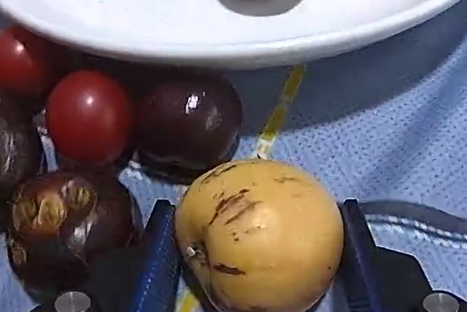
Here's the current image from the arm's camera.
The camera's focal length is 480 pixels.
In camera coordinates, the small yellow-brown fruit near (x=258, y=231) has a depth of 9.7 cm.
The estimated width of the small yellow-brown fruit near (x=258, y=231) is 3.6 cm.
